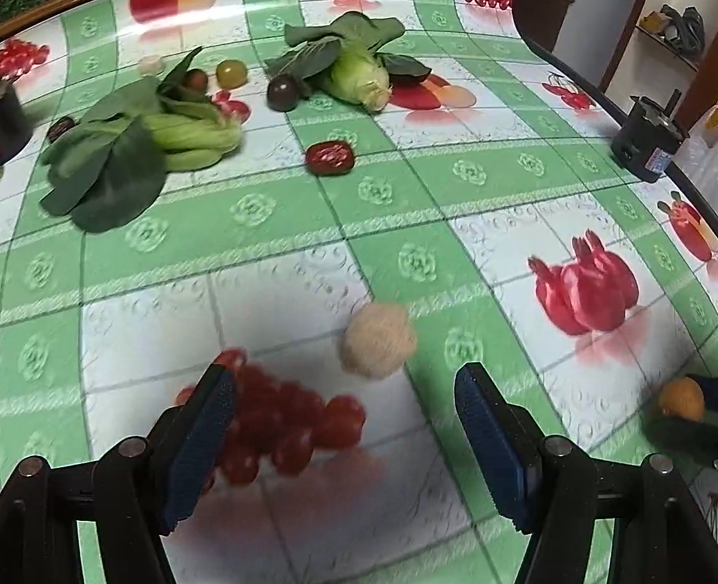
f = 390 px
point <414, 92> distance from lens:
281 mm.
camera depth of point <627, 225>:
231 mm.
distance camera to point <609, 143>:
297 mm.
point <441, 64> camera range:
324 mm.
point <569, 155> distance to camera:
266 mm.
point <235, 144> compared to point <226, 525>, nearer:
Point <226, 525>.
